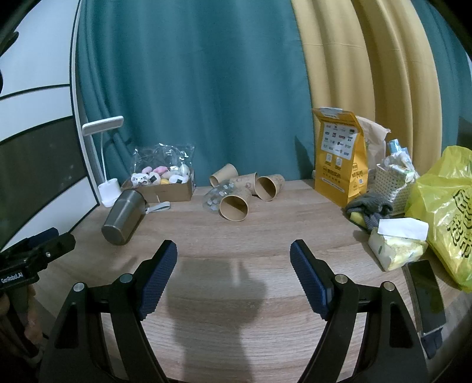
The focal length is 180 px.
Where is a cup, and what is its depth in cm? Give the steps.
Pixel: (228, 172)
Edge pixels: (209, 180), (235, 168)
Size in pixels = sqrt((235 - 209)^2 + (180 - 168)^2) = 29 px
Physical size ≈ 10.1 cm
Distance from the camera = focal length * physical size / size in pixels = 180 * 10.1 / 29 = 62.7 cm
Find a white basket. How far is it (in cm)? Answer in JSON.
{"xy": [389, 184], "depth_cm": 34.1}
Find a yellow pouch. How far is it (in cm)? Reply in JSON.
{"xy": [341, 169], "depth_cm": 40.7}
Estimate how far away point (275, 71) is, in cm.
47.3
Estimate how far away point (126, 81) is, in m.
0.472
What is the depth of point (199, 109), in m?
0.563
